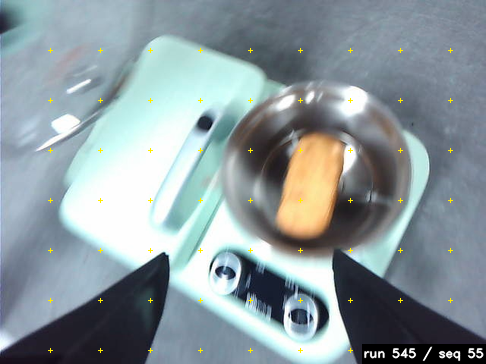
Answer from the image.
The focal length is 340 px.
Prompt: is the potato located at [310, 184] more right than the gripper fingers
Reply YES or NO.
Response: YES

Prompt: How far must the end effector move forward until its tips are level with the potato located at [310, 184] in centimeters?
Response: 15

